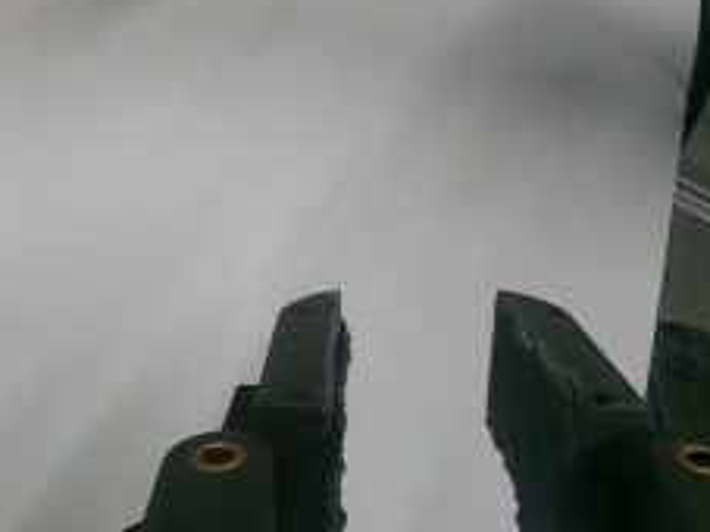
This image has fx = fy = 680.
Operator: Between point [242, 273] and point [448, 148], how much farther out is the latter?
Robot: Around 63mm, I think.
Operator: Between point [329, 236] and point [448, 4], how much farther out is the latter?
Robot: Around 110mm, I think.
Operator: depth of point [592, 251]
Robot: Depth: 274mm.
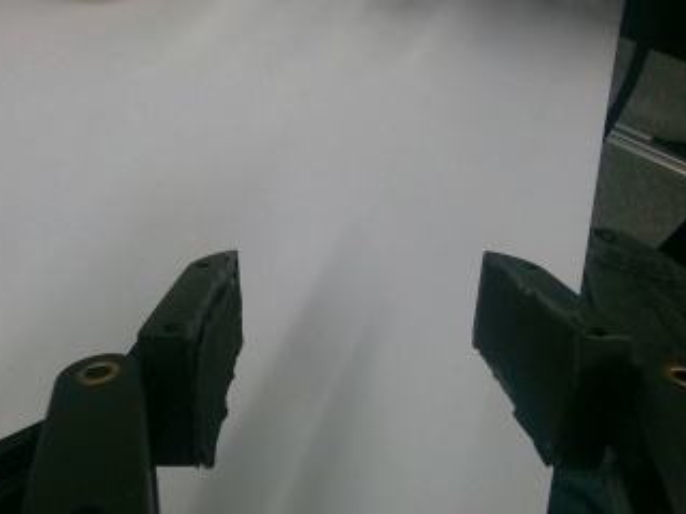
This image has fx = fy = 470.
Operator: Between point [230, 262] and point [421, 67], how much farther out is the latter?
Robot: Around 183mm, I think.
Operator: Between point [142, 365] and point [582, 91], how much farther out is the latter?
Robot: Around 229mm, I think.
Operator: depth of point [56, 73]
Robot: Depth: 227mm.
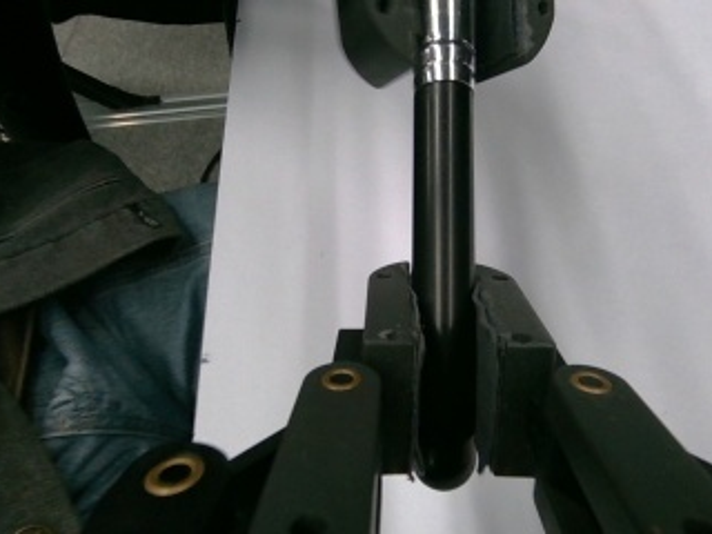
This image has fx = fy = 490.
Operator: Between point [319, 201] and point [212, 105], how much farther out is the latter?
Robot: Around 1035mm, I think.
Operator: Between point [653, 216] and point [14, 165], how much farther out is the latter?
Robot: Around 148mm, I think.
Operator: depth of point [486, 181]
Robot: Depth: 205mm.
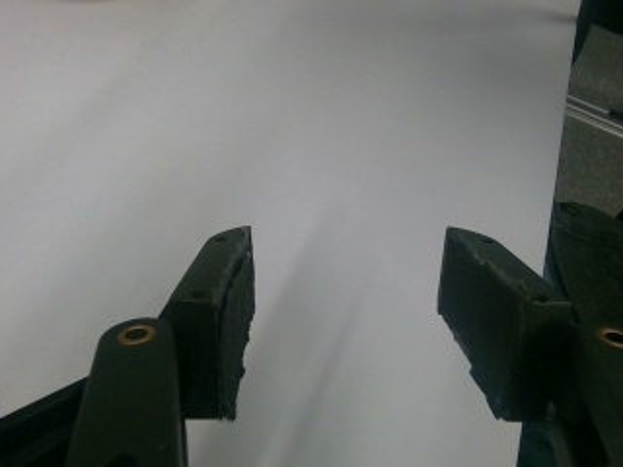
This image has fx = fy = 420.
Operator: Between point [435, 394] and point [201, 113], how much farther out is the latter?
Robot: Around 53mm, I think.
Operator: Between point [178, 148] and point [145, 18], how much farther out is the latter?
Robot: Around 42mm, I think.
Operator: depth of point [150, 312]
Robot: Depth: 175mm.
